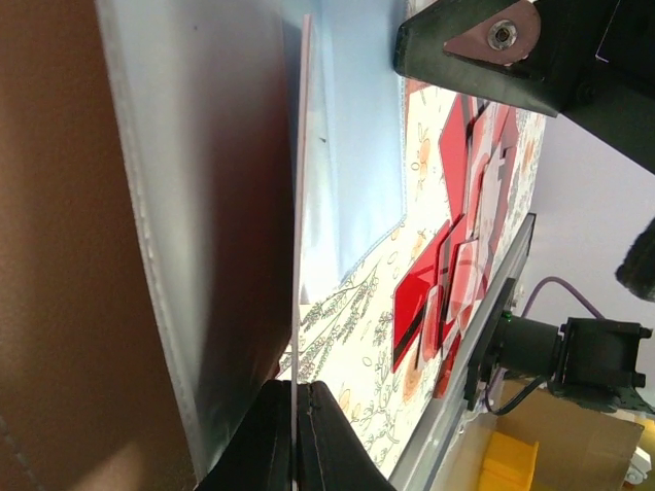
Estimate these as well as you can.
Q1. How far is point (456, 304) from me, looking through this camera?
a: 4.7 centimetres
b: 32.0 centimetres
c: 16.9 centimetres
d: 8.9 centimetres
A1. b

Q2. Estimate the distance that separates point (404, 294) and point (262, 142).
a: 14.8 centimetres
b: 9.7 centimetres
A2. a

Q3. What's the distance to point (391, 199) from the camera position?
a: 8.2 centimetres
b: 16.2 centimetres
c: 4.1 centimetres
A3. b

Q4. the depth at point (262, 142)?
a: 9.6 centimetres
b: 18.0 centimetres
A4. a

Q5. How far is it from point (373, 342) over to point (575, 454)?
a: 189.1 centimetres
b: 406.6 centimetres
c: 40.9 centimetres
d: 87.9 centimetres
A5. d

Q6. Which one's nearer, point (575, 454) or point (148, 63)?
a: point (148, 63)
b: point (575, 454)
A6. a

Q7. In three-dimensional space, how far apart are point (391, 199) and point (148, 63)?
a: 10.9 centimetres
b: 5.1 centimetres
A7. a

Q8. Could you check if point (404, 294) is closer to the camera than 9.5 centimetres?
a: No
b: Yes
A8. a

